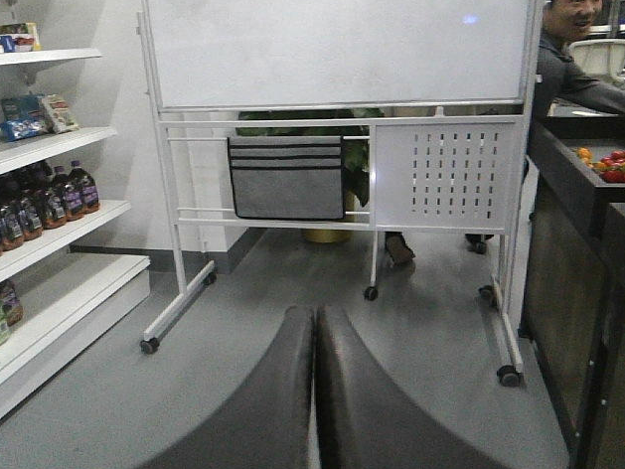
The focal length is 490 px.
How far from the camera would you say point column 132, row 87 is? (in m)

Approximately 2.032 metres.

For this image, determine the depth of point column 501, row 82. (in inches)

Looks like 56.2 inches.

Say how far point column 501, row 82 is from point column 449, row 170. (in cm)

About 29.6 centimetres, straight-line.

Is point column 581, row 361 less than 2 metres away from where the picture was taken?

Yes

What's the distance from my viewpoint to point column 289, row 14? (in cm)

Point column 289, row 14 sits about 147.4 centimetres away.

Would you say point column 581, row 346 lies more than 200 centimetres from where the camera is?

No

